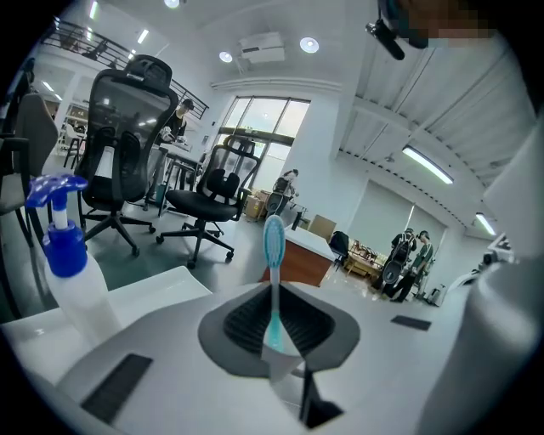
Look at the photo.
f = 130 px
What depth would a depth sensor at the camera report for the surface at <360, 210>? 3.06 m
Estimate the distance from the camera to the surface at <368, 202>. 3.00 m
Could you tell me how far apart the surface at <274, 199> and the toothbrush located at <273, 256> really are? 2.61 m
